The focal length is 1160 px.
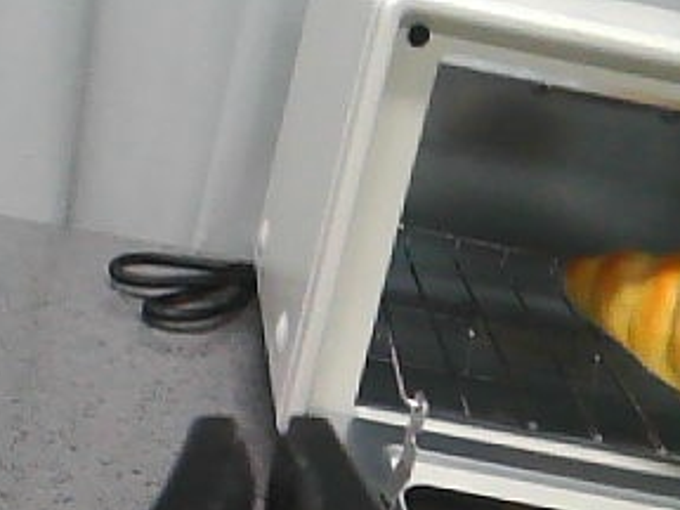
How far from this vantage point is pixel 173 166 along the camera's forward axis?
0.709 metres

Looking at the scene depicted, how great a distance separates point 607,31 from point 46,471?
260mm

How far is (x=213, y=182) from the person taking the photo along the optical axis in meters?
0.706

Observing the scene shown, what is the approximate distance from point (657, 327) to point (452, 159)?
244mm

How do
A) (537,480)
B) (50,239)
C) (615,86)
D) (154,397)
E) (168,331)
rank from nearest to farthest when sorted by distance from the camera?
(615,86) → (537,480) → (154,397) → (168,331) → (50,239)

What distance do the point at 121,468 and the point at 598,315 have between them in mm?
203

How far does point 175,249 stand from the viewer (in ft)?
2.338

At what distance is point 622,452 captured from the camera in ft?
1.563

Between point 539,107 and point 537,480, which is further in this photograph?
point 539,107

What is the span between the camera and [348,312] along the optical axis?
431 mm

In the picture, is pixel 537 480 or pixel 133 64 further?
pixel 133 64

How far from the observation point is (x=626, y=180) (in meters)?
0.683

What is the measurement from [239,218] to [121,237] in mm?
73

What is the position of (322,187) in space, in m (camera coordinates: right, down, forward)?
(-0.007, -0.026, 0.441)

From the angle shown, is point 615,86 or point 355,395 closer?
point 615,86

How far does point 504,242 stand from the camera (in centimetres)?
69.7

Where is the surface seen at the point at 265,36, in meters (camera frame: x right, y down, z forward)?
(-0.044, -0.129, 0.678)

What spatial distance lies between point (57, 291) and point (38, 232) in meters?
0.085

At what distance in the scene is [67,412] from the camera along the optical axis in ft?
1.596

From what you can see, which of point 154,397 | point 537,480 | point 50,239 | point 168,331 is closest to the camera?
point 537,480

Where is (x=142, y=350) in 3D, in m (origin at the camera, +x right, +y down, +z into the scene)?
(-0.095, 0.046, 0.560)

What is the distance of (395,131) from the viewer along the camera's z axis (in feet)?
1.348

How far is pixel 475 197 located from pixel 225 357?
19.6 centimetres
